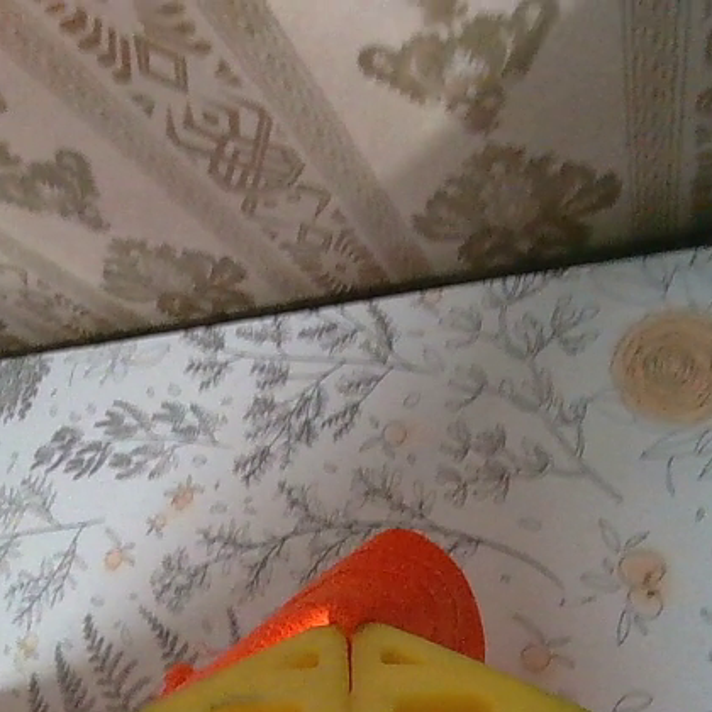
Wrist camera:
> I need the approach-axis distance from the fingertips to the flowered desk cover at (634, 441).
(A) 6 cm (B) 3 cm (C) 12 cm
(C)
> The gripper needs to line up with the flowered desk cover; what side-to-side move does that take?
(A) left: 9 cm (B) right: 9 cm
(B)
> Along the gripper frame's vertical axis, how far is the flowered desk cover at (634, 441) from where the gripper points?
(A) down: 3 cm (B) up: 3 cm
(A)
